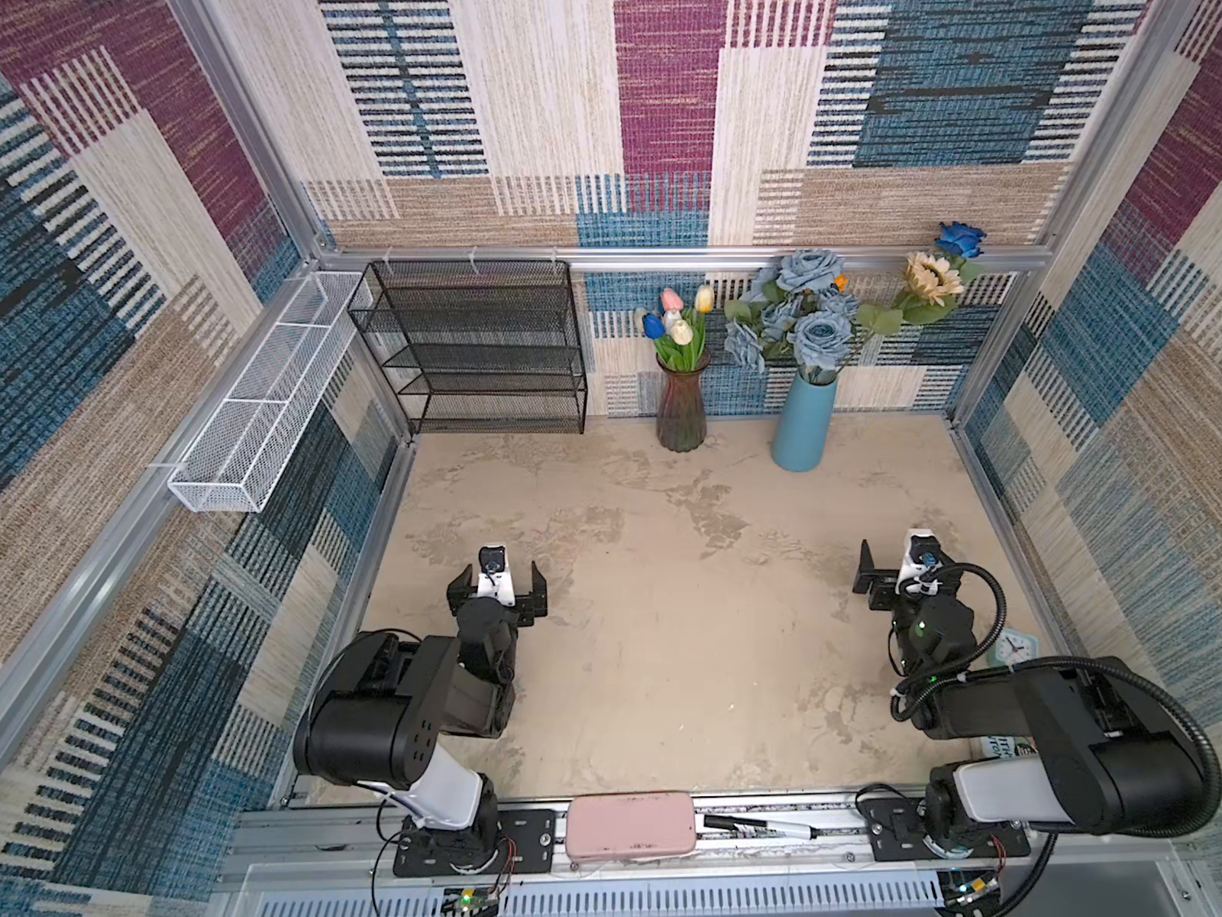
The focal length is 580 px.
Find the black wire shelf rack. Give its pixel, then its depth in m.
(496, 345), 1.131 m
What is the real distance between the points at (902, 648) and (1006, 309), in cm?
70.1
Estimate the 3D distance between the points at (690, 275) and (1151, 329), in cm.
68.3
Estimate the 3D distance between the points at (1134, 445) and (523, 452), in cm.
102.4
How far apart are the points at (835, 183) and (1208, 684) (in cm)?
84.1
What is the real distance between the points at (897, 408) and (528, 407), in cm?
81.3
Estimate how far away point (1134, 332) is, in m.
0.815
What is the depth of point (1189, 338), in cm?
73.0
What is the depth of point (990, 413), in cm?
118.7
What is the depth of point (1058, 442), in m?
0.983
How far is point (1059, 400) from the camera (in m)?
0.981
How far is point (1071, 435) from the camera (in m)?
0.953
